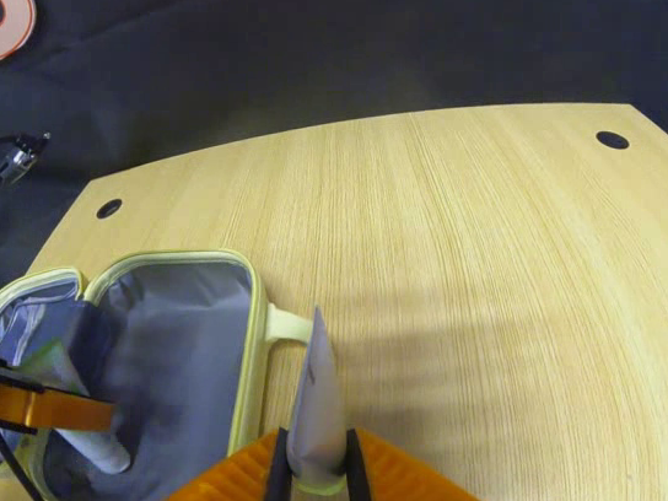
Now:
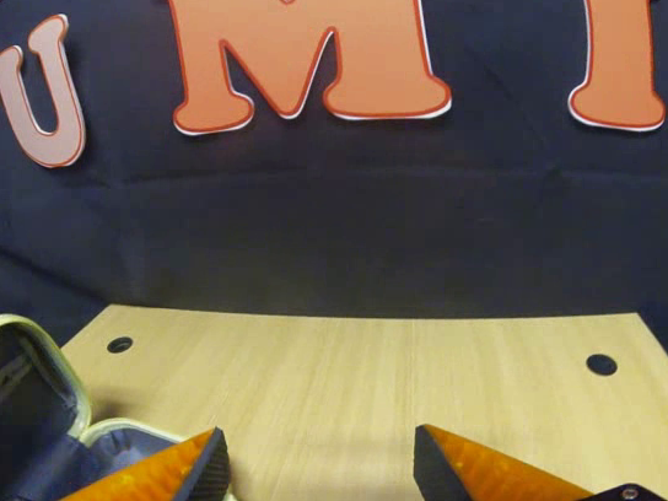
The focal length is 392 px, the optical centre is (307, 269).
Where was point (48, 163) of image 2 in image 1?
out of view
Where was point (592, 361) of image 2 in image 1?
[602, 137]
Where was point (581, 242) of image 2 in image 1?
[558, 33]
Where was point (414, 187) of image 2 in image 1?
out of view
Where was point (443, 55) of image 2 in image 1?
out of view
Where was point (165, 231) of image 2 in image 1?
[135, 76]
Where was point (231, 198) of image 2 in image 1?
[200, 21]
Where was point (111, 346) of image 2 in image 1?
[100, 213]
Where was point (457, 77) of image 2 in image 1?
out of view
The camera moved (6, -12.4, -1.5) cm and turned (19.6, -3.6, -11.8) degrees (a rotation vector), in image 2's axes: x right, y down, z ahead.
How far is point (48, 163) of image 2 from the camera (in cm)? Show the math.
Same point in image 1: out of view, so can't triangulate
Depth ≈ 56.0 cm
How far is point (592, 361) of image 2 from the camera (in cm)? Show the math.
Same point in image 1: (602, 137)
Lens distortion: too large to triangulate
Depth ≈ 48.5 cm
